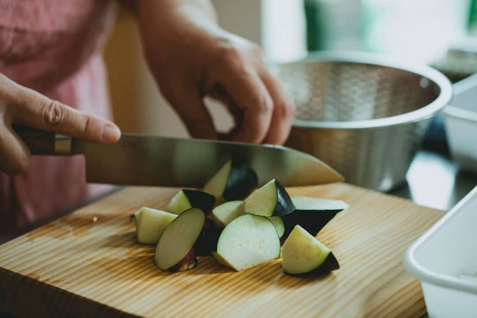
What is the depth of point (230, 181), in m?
0.598
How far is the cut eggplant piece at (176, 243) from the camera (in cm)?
53.8
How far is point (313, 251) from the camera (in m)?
0.522
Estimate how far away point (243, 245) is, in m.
0.536
